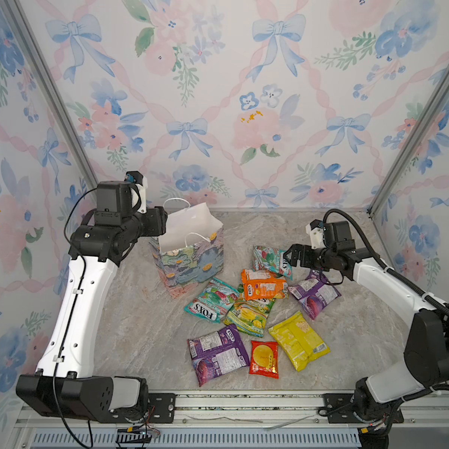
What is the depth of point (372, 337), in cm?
88.3
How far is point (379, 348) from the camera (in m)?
0.860
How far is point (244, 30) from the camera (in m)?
0.774
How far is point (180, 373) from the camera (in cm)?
81.1
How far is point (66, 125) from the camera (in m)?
0.926
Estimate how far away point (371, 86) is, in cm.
87.7
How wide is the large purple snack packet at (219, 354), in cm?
16.4
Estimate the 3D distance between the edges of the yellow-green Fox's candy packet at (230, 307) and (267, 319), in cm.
12.5
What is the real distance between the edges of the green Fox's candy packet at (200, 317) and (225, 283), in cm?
14.1
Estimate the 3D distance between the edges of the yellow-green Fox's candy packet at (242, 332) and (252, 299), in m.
0.111
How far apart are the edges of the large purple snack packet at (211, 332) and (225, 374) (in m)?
0.122
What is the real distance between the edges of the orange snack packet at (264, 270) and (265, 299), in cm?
10.3
